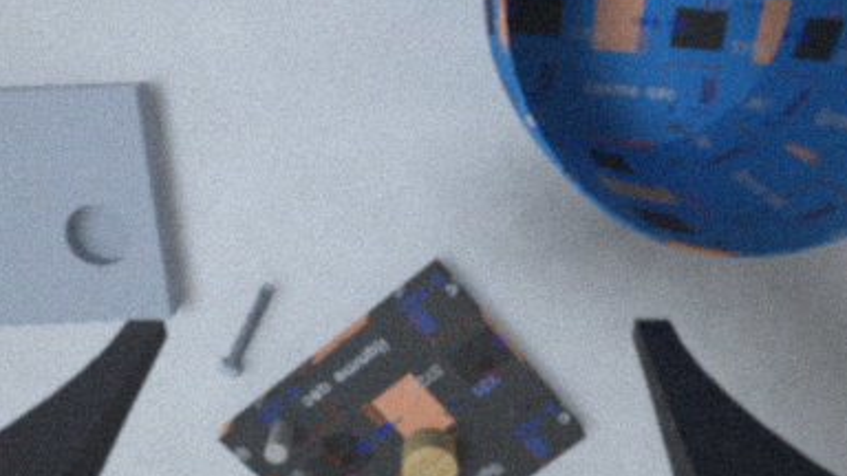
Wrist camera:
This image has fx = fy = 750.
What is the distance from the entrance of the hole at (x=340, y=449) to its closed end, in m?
0.007
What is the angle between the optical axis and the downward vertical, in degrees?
17
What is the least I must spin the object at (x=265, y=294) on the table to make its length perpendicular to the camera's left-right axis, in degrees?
30
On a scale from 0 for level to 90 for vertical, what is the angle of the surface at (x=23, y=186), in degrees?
0
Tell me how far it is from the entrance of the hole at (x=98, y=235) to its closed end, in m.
0.009
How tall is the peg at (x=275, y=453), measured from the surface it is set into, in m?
0.017
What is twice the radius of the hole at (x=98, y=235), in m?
0.024
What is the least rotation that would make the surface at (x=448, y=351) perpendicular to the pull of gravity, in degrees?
0
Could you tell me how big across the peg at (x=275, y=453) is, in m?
0.009
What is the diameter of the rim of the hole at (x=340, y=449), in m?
0.016
